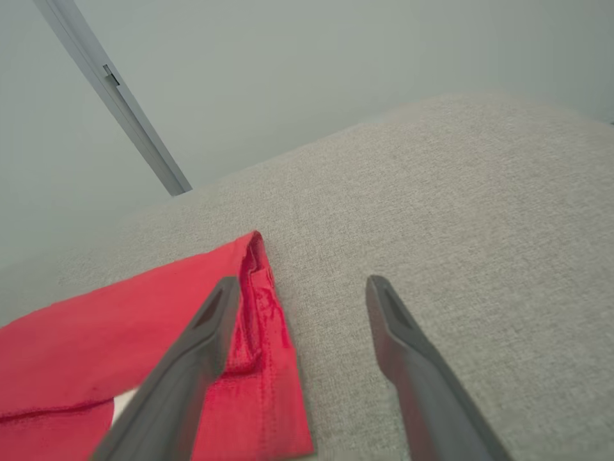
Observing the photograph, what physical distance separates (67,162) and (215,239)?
571 millimetres

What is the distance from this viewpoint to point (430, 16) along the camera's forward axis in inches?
21.60

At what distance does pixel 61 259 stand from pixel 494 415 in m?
0.396

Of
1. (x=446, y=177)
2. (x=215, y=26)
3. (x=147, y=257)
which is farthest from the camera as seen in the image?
(x=215, y=26)

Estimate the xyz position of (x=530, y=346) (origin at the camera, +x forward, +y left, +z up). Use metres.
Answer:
(0.123, -0.089, -0.046)

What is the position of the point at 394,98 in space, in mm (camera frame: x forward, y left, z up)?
(619, -166, 248)

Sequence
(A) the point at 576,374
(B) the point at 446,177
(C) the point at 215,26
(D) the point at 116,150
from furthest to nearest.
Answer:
(D) the point at 116,150, (C) the point at 215,26, (B) the point at 446,177, (A) the point at 576,374

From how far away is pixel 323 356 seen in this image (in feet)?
0.469

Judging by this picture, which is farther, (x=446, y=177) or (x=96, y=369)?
(x=446, y=177)

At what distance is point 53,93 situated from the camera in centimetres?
55.4

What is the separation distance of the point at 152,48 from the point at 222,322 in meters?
0.597

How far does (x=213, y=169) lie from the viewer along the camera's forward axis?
2.164ft

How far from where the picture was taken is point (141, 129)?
0.611 m

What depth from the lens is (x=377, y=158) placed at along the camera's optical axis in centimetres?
27.6

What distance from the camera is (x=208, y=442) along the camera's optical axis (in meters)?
0.122

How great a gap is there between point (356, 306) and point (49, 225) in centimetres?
80.7

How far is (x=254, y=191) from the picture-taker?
0.300 meters

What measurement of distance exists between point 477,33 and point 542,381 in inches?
25.16

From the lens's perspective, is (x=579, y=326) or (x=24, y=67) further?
(x=24, y=67)

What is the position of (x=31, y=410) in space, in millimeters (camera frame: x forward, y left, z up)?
(145, 140, -91)

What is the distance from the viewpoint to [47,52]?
0.521 meters

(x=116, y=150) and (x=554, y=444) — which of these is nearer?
(x=554, y=444)

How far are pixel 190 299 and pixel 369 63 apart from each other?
0.555 meters
